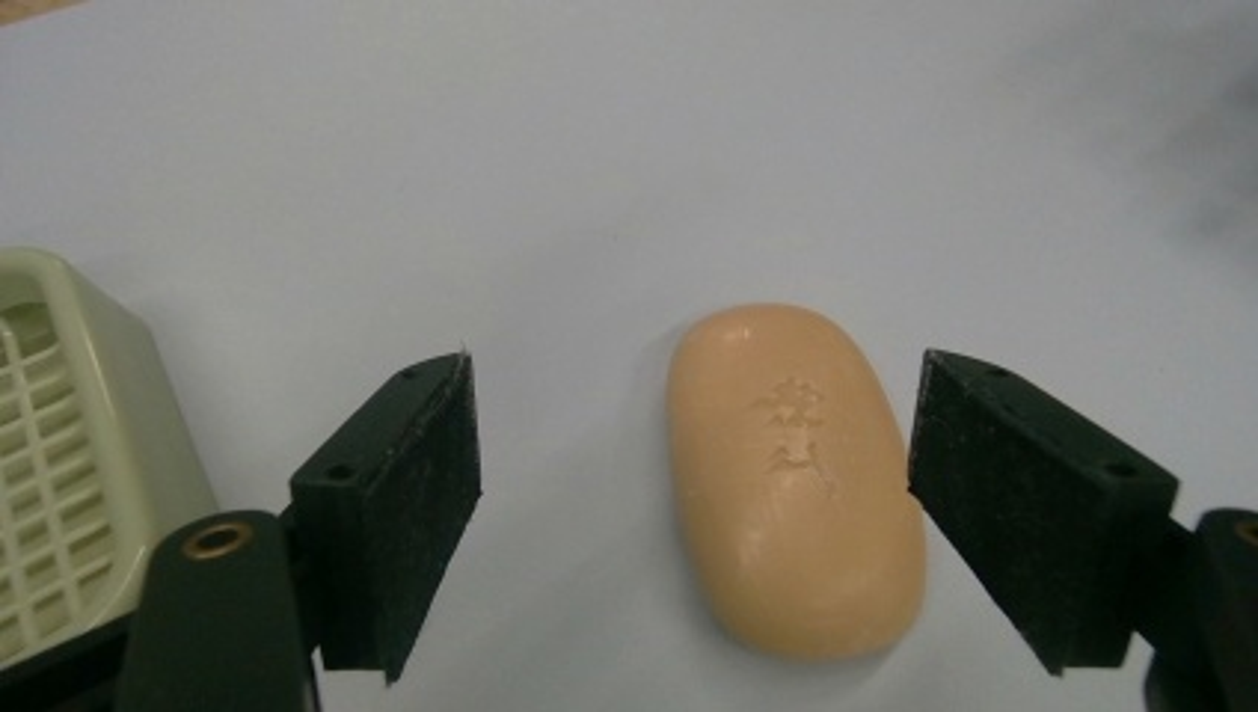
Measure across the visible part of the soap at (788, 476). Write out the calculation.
Actual size ≈ 8.8 cm
Edges: (741, 307), (839, 656)
Apparent size = √((839 - 741)² + (656 - 307)²) = 362 px
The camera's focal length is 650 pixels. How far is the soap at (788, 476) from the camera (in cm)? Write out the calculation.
Depth = focal length · actual size / apparent size = 650 · 8.8 / 362 = 15.8 cm
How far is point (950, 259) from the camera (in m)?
0.21
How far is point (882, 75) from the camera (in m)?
0.27
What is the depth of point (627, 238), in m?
0.22
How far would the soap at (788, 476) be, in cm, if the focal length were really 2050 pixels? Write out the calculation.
Depth = focal length · actual size / apparent size = 2050 · 8.8 / 362 = 49.8 cm
